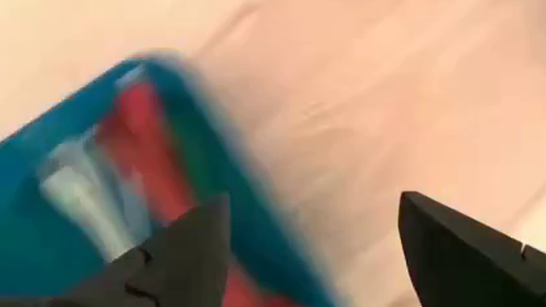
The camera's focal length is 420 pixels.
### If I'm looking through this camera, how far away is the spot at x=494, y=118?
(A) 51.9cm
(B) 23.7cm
B

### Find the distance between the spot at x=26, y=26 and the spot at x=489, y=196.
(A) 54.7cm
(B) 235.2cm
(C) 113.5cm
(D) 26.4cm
D

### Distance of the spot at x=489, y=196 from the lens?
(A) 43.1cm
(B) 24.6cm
B

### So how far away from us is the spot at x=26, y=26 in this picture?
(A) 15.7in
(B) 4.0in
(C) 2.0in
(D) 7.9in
D

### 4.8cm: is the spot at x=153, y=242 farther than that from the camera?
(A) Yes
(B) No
A

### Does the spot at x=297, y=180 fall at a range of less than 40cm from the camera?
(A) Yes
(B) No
A

